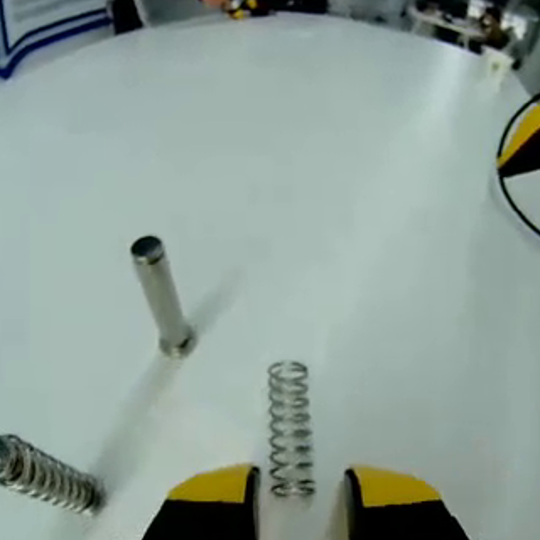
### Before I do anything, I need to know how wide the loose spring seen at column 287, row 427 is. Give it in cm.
1.6 cm.

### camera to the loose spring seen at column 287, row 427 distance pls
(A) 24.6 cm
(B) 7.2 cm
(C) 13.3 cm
(C) 13.3 cm

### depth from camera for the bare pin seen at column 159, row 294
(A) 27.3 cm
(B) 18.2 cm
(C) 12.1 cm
(C) 12.1 cm

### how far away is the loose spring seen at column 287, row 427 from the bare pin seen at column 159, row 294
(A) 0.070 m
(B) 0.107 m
(A) 0.070 m

